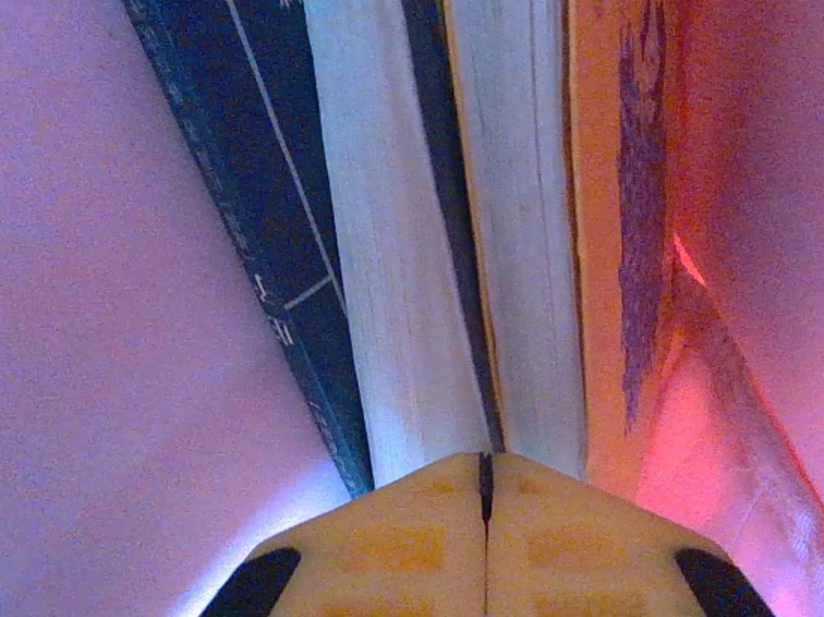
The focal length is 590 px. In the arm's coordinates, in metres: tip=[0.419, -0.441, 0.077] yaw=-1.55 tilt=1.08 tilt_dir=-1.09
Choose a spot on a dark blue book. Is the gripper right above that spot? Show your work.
Dark blue book: pixel (225, 102)
Where the gripper would land: (400, 463)
Error right in the picture ≈ -0.030 m
Error up in the picture ≈ 0.057 m
Picture right, in the arm's axes = (cos(yaw), sin(yaw)) = (cos(-1.55), sin(-1.55)) = (0.021, -1.000)
Picture up, in the arm's axes = (-sin(yaw), cos(yaw)) = (1.000, 0.021)
Move = error right × picture right + error up × picture up = -0.030 × (0.021, -1.000) + 0.057 × (1.000, 0.021) = (0.056, 0.031) m
Target = tip + move = (0.419, -0.441) + (0.056, 0.031) = (0.475, -0.410) m
Distance to move = √(0.056² + 0.031²) = 0.064 m
Lined up (within 0.02 m)? 0.064 ≥ 0.02, so no
